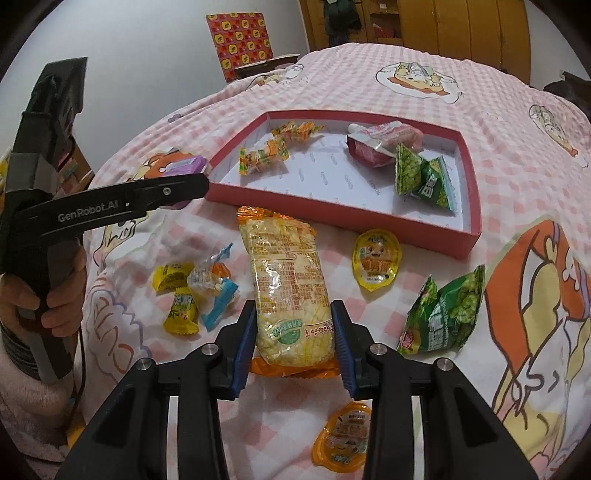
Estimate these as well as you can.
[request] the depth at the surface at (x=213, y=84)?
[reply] 1529 mm
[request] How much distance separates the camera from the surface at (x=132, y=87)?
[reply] 960 mm
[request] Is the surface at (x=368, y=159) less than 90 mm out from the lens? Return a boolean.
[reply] false
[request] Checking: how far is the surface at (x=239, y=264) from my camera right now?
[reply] 193 mm
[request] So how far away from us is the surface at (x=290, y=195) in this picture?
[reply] 177 mm
